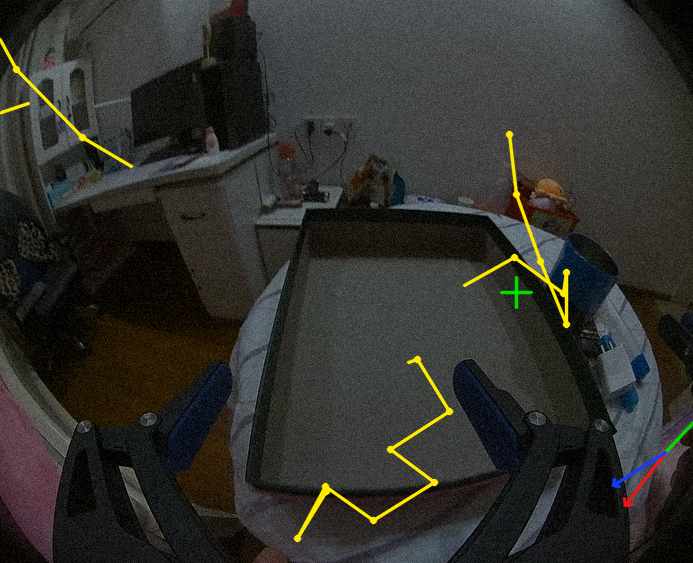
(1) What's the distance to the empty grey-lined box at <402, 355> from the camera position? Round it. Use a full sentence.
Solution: The depth at the empty grey-lined box at <402, 355> is 0.21 m.
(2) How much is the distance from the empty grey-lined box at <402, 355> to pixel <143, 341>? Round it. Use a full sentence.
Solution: A straight line from the empty grey-lined box at <402, 355> to pixel <143, 341> would be 1.37 m long.
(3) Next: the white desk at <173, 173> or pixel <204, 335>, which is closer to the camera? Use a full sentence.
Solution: Of the white desk at <173, 173> and pixel <204, 335>, the shallower in depth is the white desk at <173, 173>.
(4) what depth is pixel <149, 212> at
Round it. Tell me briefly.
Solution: Looking through the camera, pixel <149, 212> is about 1.53 m away.
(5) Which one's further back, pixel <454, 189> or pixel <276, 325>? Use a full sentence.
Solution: Between pixel <454, 189> and pixel <276, 325>, the more distant from the lens is pixel <454, 189>.
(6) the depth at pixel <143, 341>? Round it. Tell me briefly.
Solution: Looking through the camera, pixel <143, 341> is about 1.06 m away.
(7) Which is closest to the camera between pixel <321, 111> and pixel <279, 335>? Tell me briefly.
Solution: Depth-wise, of pixel <321, 111> and pixel <279, 335>, the nearer is pixel <279, 335>.
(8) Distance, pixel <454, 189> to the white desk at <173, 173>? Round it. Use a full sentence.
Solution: Pixel <454, 189> and the white desk at <173, 173> sit about 1.16 m from each other.
